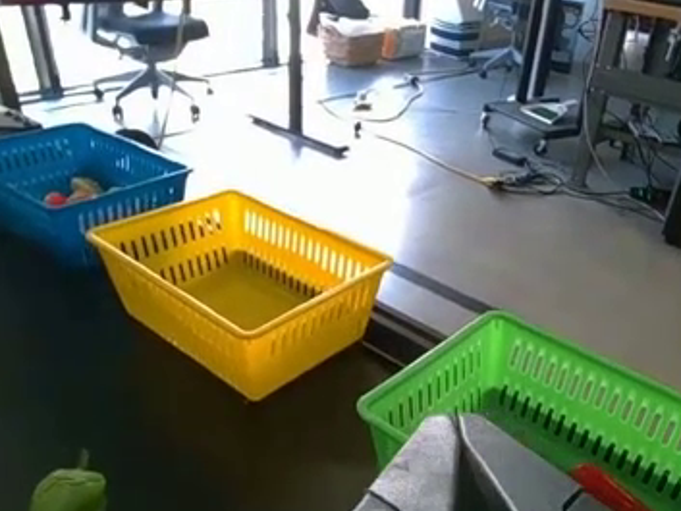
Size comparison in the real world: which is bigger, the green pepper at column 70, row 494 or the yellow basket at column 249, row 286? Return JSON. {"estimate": "yellow basket"}
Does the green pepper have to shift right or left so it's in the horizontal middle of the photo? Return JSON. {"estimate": "right"}
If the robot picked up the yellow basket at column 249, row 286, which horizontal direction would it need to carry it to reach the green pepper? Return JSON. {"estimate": "left"}
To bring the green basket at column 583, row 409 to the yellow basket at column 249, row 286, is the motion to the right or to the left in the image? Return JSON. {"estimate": "left"}
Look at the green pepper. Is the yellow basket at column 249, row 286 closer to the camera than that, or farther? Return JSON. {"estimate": "farther"}
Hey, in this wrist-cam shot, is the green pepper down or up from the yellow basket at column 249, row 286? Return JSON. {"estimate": "down"}
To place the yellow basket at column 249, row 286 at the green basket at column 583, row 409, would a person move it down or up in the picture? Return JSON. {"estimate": "down"}
